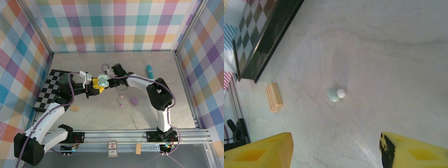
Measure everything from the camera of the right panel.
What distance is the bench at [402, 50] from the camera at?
16 centimetres
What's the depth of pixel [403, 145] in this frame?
7 centimetres
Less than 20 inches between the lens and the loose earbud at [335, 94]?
yep
